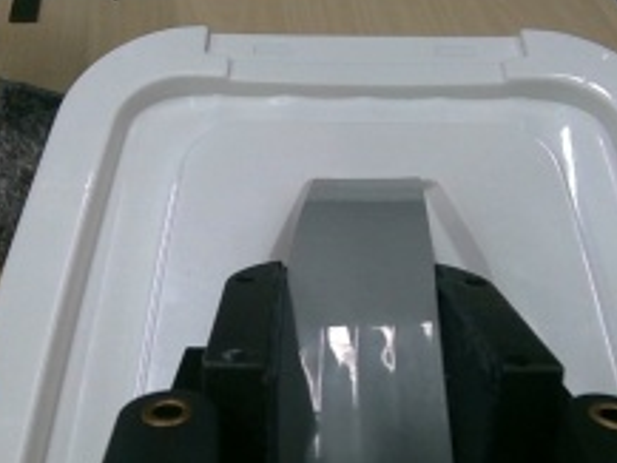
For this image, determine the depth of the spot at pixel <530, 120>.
18.1 cm
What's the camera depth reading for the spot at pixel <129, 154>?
16.8 cm
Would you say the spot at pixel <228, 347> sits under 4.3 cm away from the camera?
no
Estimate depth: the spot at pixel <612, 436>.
6.5 cm
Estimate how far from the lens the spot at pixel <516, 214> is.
16.5 cm
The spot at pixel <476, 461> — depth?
7.6 cm
